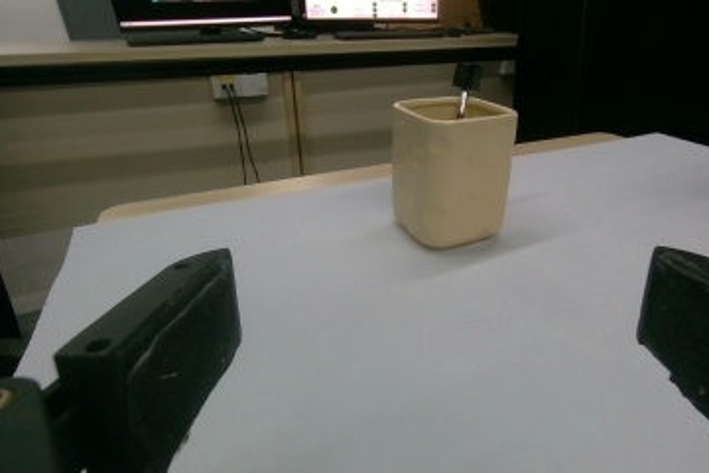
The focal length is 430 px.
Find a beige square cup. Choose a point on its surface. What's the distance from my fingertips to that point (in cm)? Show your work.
Where the fingertips would meet: pixel (431, 265), depth ≈ 11.4 cm
Beige square cup: pixel (453, 152), depth ≈ 31.2 cm
Forward = object depth - fingertip depth = 31.2 - 11.4 = 19.8 cm
Right of the fingertips ≈ 3.4 cm
Down from the fingertips ≈ -6.9 cm
Straight-line distance = √(forward² + right² + down²) = √(19.8² + 3.4² + (-6.9)²) = 21.2 cm
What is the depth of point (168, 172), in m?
1.38
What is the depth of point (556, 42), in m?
1.40
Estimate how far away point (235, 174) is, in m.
1.48
